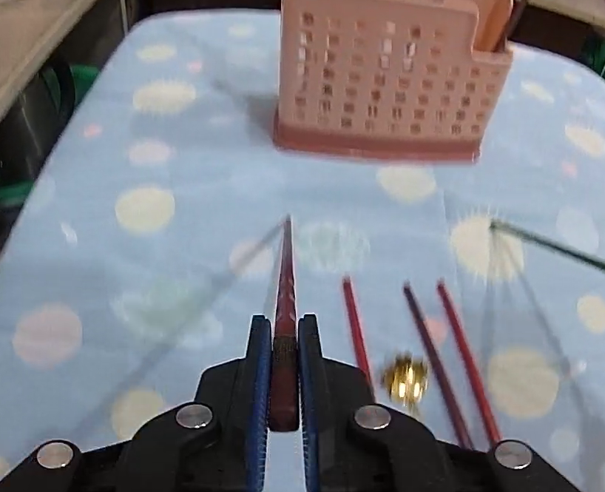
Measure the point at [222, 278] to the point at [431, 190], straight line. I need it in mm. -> 183
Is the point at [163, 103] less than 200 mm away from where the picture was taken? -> No.
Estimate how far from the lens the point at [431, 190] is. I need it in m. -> 0.36
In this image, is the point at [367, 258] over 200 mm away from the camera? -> Yes.
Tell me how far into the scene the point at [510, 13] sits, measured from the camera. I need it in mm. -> 314
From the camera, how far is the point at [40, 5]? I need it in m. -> 0.40
